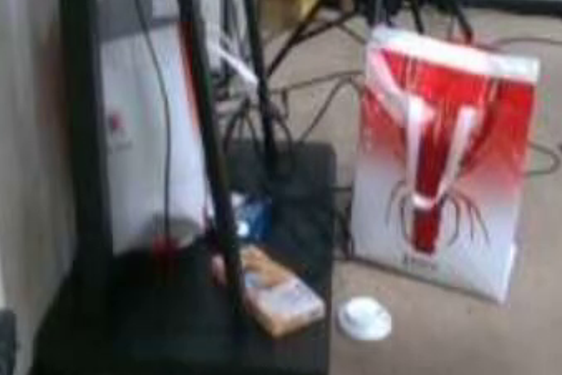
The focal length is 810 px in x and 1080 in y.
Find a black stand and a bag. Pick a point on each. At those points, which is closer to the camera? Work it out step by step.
Black stand: pixel (141, 314), depth ≈ 117.3 cm
Bag: pixel (446, 107), depth ≈ 130.8 cm
Compare the depths: 117.3 < 130.8
Closer to the camera: black stand
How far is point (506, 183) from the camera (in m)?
1.310
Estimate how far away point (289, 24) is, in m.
2.463
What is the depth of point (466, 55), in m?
1.312
